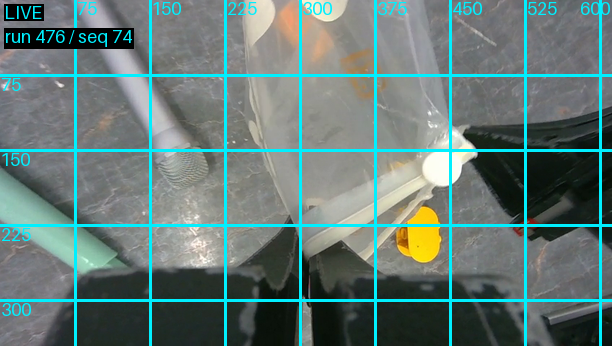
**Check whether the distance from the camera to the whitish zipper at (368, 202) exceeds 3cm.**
yes

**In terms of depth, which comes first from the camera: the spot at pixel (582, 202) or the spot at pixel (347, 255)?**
the spot at pixel (347, 255)

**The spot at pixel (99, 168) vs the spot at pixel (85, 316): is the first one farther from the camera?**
yes

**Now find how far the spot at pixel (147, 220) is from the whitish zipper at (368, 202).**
about 31.8cm

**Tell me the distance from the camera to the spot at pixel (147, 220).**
about 33.1cm

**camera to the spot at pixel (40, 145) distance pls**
about 31.4cm

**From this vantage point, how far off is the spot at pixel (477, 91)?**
about 40.5cm

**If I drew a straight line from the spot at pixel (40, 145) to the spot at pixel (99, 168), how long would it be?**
about 6.1cm

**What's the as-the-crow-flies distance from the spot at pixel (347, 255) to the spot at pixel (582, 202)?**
about 17.5cm

